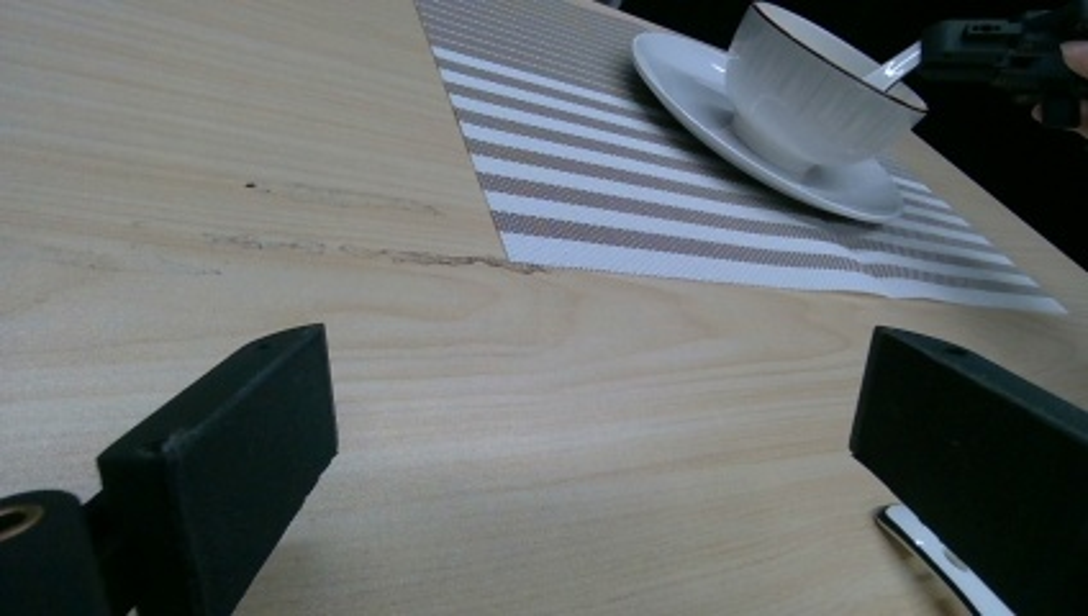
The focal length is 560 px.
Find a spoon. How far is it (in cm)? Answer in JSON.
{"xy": [901, 65], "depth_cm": 32.9}
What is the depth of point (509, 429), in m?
0.14
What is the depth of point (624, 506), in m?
0.14
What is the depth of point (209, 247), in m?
0.14
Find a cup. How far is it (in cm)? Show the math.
Pixel: (814, 121)
Edges: (729, 50), (881, 151)
Apparent size = √((881 - 729)² + (151 - 50)²) = 182 px
Physical size ≈ 10.1 cm
Distance = focal length × physical size / apparent size = 560 × 10.1 / 182 = 31.1 cm
